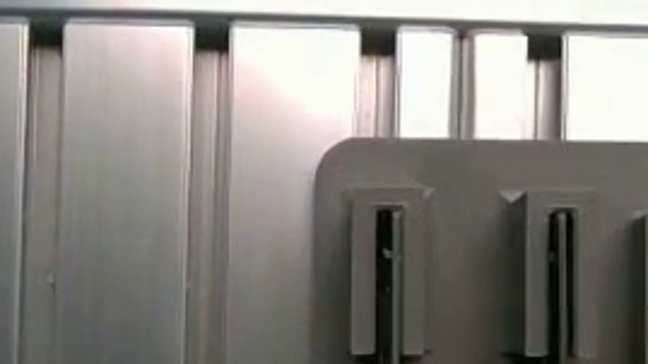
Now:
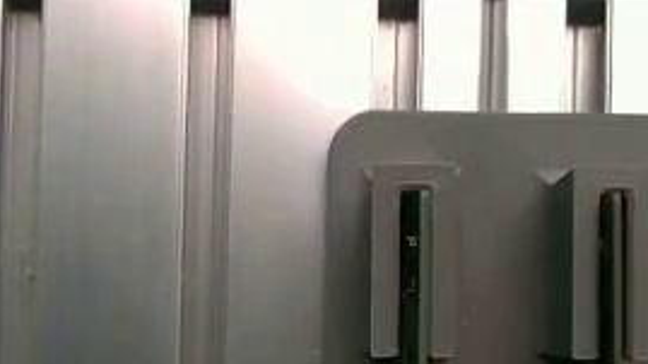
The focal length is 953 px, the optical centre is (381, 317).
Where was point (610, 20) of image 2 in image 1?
[566, 56]
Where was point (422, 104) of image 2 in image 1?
[399, 131]
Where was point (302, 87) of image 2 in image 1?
[292, 116]
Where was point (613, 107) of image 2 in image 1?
[568, 133]
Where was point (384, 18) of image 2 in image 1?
[365, 54]
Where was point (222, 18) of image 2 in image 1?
[222, 55]
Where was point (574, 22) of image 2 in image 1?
[535, 57]
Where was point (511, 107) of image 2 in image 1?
[478, 133]
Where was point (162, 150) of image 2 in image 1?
[169, 173]
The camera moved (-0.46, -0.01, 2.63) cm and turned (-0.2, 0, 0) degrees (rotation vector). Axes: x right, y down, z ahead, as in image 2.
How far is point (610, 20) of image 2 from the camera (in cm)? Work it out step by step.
In image 1: (566, 56)
Lens distortion: small
Corrected for the turn = (566, 56) rotated by (0.2, 0, 0) degrees = (566, 52)
Disparity in x = 566 − 610 = -44 px
Pixels from centre = 566 − 381 = 185 px
Depth = (focal length × move right − pixels from centre × move ahead) ÷ disparity = (953 × (-0.46) − 185 × 2.63) ÷ (-44) = (-438.38 − 486.55) ÷ (-44) = -924.93 ÷ (-44) = 21.0 cm
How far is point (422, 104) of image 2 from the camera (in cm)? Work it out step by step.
In image 1: (399, 131)
Lens distortion: small
Corrected for the turn = (399, 131) rotated by (0.2, 0, 0) degrees = (399, 128)
Disparity in y = 128 − 104 = 24 px
Pixels from centre = 128 − 317 = -189 px
Depth = (focal length × move down − pixels from centre × move ahead) ÷ disparity = (953 × (-0.01) − (-189) × 2.63) ÷ 24 = (-9.53 − (-497.07)) ÷ 24 = 487.54 ÷ 24 = 20.3 cm
